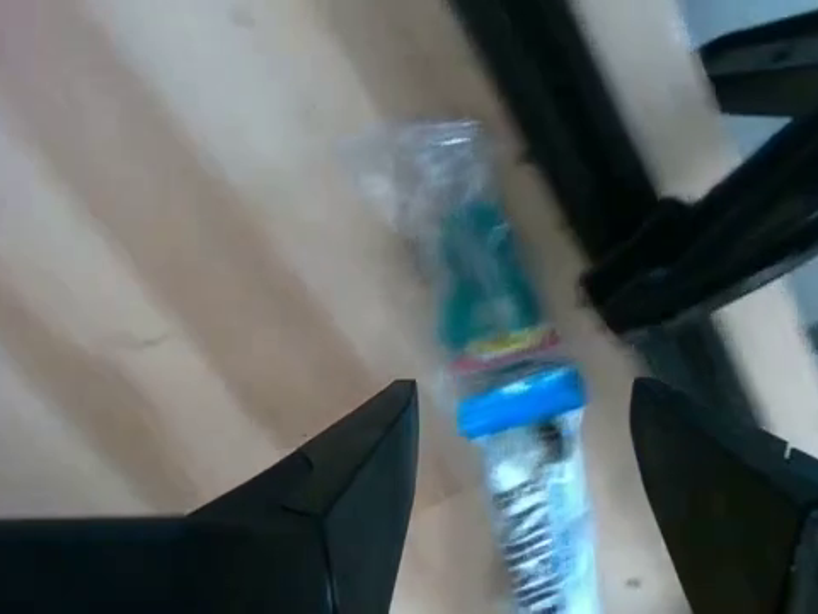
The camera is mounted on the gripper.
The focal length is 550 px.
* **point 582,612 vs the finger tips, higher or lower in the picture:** lower
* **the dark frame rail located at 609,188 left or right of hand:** right
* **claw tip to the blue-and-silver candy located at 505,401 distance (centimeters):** 3.0
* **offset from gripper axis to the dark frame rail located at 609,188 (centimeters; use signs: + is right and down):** [1.7, -3.8]
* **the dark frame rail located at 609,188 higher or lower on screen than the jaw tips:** higher
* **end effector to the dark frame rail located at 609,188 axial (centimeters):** 2.6
